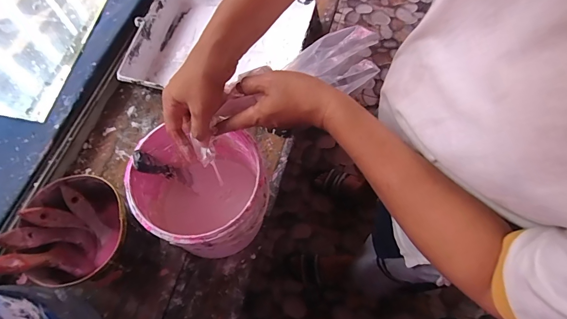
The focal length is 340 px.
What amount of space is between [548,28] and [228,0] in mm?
278

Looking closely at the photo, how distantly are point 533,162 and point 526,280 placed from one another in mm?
101

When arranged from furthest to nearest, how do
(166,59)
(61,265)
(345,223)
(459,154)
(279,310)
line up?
1. (345,223)
2. (279,310)
3. (166,59)
4. (61,265)
5. (459,154)

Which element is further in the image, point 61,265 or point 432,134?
point 61,265

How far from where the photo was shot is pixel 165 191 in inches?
22.89

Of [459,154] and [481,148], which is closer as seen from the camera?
[481,148]

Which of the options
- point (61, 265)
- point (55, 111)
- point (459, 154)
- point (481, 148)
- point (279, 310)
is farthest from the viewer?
point (279, 310)

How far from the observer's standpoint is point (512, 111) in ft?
0.766

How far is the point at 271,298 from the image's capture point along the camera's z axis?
1.251 meters

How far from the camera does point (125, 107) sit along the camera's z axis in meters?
0.707

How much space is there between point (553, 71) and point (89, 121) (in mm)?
712

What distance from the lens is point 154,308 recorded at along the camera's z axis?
55.9 centimetres

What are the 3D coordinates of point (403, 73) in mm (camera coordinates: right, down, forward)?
(141, -101, 405)

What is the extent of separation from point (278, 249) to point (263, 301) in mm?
194

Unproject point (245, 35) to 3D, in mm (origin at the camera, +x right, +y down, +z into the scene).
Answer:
(-43, -140, 381)

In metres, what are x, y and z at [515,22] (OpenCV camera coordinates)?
(0.162, -0.096, 0.244)

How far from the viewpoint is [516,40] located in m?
0.241

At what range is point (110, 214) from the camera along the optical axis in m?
0.537

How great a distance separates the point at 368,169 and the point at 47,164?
57.9 centimetres

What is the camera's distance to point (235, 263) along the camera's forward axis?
594 mm

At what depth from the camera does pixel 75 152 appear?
64.1 centimetres

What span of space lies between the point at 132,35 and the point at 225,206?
42.3cm

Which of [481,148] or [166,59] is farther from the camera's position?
[166,59]
